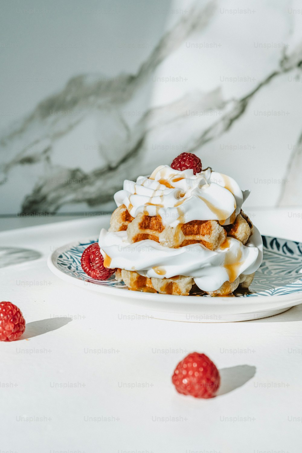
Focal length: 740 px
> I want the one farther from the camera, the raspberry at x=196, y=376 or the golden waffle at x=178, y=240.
The golden waffle.
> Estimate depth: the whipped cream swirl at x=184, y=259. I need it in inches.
17.3in.
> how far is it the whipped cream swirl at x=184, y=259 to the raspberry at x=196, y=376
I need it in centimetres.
9.5cm.
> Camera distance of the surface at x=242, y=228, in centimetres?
47.1cm.
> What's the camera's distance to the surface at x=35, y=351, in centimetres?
41.0cm.
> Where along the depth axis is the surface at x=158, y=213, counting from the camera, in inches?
18.0in.
